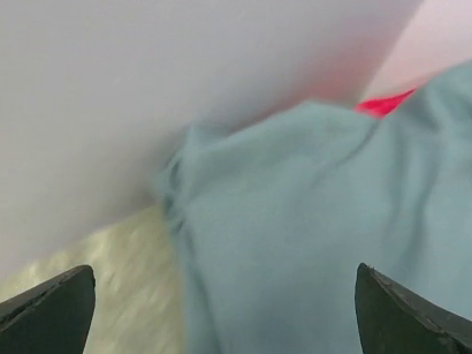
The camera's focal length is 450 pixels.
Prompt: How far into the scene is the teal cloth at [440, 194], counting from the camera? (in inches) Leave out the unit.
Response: 10.9

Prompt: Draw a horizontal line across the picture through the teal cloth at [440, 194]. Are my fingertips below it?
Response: yes

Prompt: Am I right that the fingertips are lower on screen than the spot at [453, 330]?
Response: no

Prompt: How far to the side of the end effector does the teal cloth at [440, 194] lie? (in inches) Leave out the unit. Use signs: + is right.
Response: 5.0

